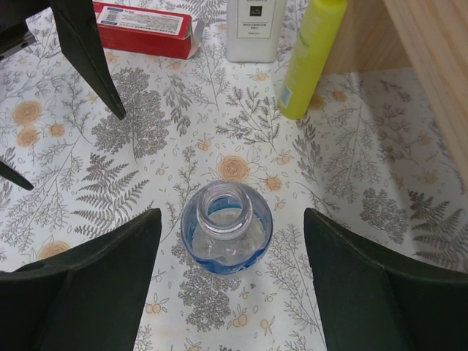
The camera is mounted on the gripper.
[request] Which is positioned closer to the gripper's fingertips, the red box near [151, 32] or the white bottle?
A. the red box
B. the white bottle
[reply] B. the white bottle
[request] The label stays put; if you carried the white bottle there, would you move it right or left across the image?
A. left
B. right
[reply] A. left
[request] Would the gripper fingertips overshoot the label given a forward move of 23 inches?
A. Yes
B. No
[reply] A. Yes
